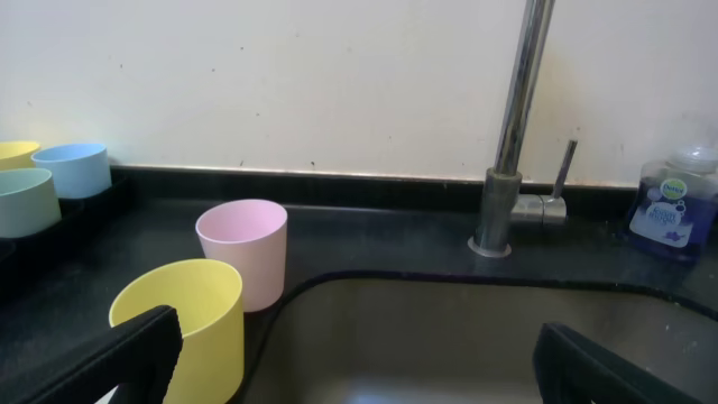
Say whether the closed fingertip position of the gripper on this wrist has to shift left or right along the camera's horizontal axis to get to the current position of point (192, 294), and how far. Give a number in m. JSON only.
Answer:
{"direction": "left", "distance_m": 0.121}

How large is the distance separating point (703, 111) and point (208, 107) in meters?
0.626

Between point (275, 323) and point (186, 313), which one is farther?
point (275, 323)

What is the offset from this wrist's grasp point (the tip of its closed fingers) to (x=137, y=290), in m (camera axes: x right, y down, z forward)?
(-0.145, 0.021, 0.143)

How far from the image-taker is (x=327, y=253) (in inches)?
16.68

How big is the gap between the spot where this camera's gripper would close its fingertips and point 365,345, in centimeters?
34.2

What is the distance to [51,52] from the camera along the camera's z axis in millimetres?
482

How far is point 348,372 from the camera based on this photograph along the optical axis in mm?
413

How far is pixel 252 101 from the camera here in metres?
0.485

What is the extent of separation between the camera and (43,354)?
0.290 metres

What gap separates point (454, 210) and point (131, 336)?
1.519ft

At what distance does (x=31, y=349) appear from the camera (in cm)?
29.6

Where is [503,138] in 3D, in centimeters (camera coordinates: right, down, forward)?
(15.2, -7.0, 38.2)

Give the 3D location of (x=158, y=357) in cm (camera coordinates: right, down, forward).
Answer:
(-4.7, 3.6, 8.7)

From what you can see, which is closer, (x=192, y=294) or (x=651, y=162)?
(x=192, y=294)

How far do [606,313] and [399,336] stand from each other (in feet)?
0.717

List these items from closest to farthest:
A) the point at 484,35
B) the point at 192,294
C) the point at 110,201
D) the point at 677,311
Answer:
the point at 192,294 < the point at 677,311 < the point at 484,35 < the point at 110,201

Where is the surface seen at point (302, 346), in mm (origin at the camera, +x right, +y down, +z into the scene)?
(-55, 142, 369)

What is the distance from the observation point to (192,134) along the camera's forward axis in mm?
511

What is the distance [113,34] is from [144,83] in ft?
0.215

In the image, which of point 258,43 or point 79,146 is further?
point 79,146

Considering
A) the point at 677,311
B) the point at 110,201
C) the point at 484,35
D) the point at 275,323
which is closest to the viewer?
the point at 275,323

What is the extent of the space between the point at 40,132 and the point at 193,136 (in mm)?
234

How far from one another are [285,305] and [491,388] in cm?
26.9

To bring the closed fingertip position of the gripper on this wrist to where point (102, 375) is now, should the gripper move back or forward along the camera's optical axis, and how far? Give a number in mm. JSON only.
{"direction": "back", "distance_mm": 29}

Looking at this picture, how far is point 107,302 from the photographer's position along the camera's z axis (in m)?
0.348

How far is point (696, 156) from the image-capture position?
1.301 ft
